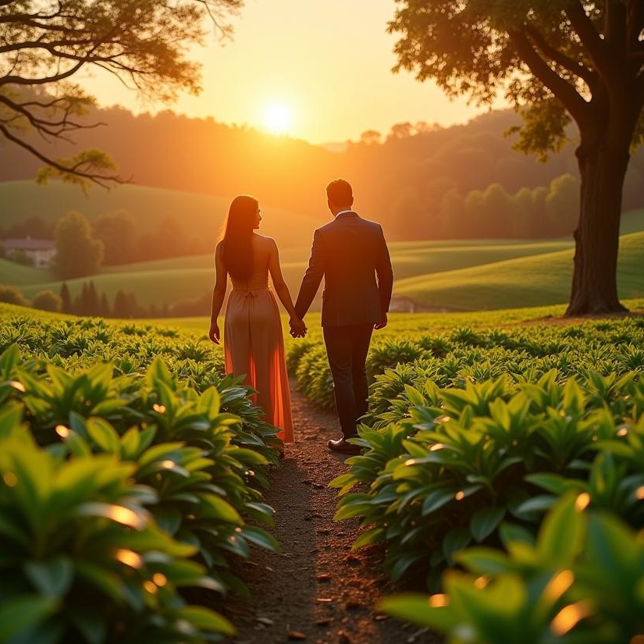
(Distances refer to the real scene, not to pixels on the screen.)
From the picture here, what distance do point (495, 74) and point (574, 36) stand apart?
8.81 ft

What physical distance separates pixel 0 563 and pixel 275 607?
215 centimetres

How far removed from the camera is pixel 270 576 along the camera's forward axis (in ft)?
14.3

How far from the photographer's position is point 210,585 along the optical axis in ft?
8.19

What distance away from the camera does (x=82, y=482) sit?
2131 millimetres

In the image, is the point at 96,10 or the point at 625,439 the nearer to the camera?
the point at 625,439

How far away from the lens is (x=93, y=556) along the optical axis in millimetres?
2195

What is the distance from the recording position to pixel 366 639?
3.53 m

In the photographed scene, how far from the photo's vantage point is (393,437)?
478 centimetres

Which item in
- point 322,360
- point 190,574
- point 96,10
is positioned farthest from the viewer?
point 96,10

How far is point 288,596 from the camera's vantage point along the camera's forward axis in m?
4.10

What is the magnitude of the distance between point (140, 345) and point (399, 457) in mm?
5944

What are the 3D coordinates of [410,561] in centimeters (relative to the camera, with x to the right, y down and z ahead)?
(46, 125, 378)

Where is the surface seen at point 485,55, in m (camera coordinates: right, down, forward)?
(4.10, -6.69, 18.68)

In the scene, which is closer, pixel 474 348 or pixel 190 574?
pixel 190 574

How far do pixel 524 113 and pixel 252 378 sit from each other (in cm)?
1790

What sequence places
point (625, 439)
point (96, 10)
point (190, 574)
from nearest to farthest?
point (190, 574)
point (625, 439)
point (96, 10)

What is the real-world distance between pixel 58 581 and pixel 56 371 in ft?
6.94

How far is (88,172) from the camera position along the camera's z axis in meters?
21.2

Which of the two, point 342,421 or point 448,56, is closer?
point 342,421

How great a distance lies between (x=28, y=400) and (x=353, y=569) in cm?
219

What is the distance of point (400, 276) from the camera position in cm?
6836

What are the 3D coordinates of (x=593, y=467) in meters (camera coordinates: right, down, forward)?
(1.08, 0.58, 2.91)
